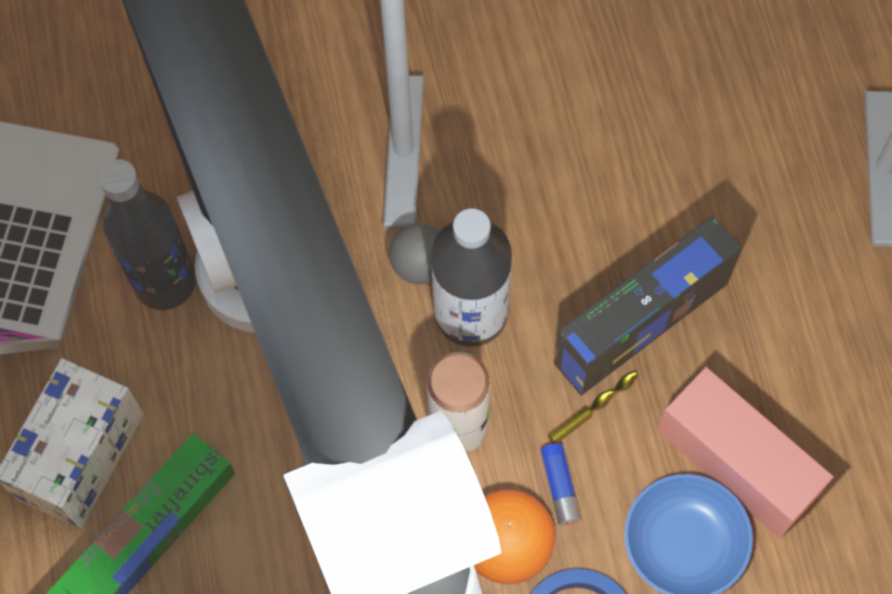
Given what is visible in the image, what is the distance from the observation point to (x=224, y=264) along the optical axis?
1.463 meters

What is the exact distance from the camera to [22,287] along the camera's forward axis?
1.596 metres

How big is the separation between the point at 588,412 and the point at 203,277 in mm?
372

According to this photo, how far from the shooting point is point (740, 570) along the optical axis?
4.864ft

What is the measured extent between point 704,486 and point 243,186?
2.153 ft

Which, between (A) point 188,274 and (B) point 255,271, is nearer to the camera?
(B) point 255,271

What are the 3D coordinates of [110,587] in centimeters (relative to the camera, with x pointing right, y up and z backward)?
(-28.8, -24.9, -147.1)

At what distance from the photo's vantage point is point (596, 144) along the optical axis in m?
1.657

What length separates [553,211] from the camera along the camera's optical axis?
163.2cm

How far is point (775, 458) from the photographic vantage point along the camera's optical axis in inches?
58.01

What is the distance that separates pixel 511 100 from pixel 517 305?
21.4cm

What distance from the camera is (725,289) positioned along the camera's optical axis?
5.255 feet

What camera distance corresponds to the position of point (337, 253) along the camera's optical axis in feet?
3.324

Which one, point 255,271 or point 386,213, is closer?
point 255,271

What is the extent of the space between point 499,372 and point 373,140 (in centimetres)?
26.5

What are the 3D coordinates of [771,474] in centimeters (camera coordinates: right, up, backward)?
(27.8, -15.2, -146.8)
